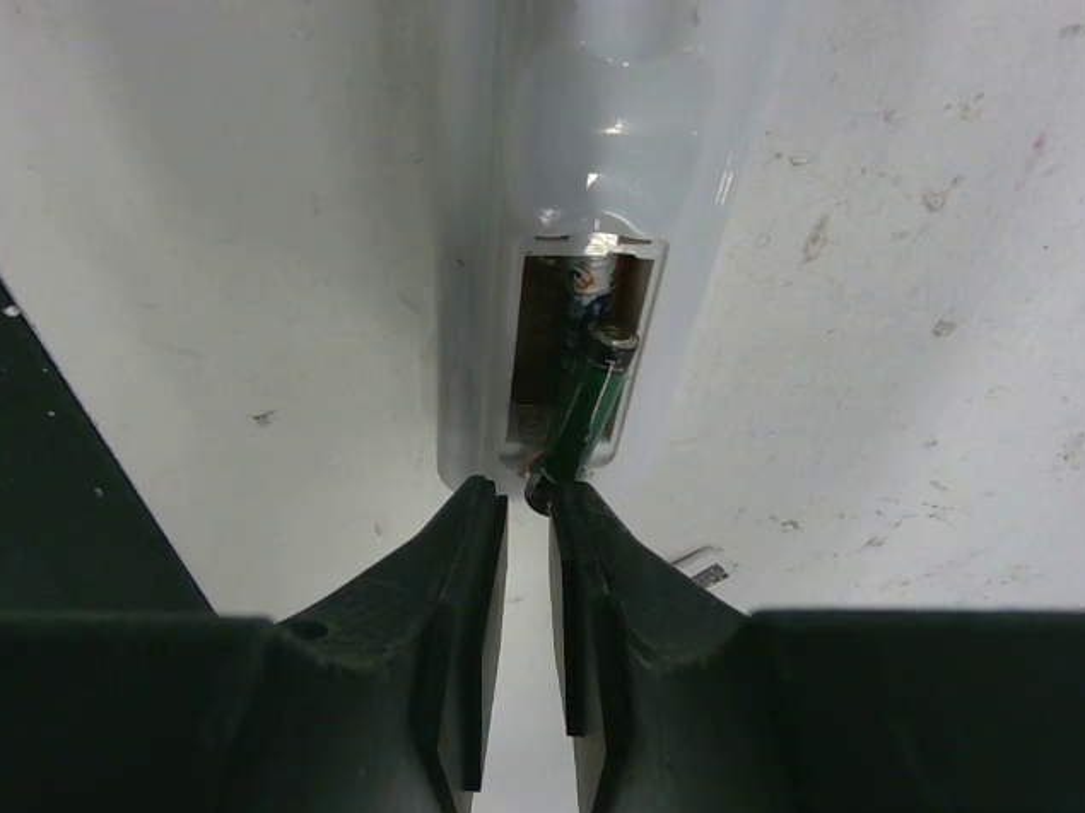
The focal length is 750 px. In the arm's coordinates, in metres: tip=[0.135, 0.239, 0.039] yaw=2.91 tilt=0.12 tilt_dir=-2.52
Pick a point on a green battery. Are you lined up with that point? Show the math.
Green battery: pixel (604, 357)
Spot straight below the gripper: (525, 492)
Gap right in the picture: about 0.015 m
Gap up in the picture: about 0.033 m
Picture right, in the arm's axes = (cos(yaw), sin(yaw)) = (cos(2.91), sin(2.91)) = (-0.973, 0.230)
Picture up, in the arm's axes = (-sin(yaw), cos(yaw)) = (-0.230, -0.973)
Move = gap right * picture right + gap up * picture up = 0.015 * (-0.973, 0.230) + 0.033 * (-0.230, -0.973) = (-0.022, -0.029) m
Target = tip + move = (0.135, 0.239) + (-0.022, -0.029) = (0.113, 0.210) m
Length of the move = sqrt((-0.022)^2 + (-0.029)^2) = 0.036 m
Lined up (within 0.02 m)? 0.036 >= 0.02, so no
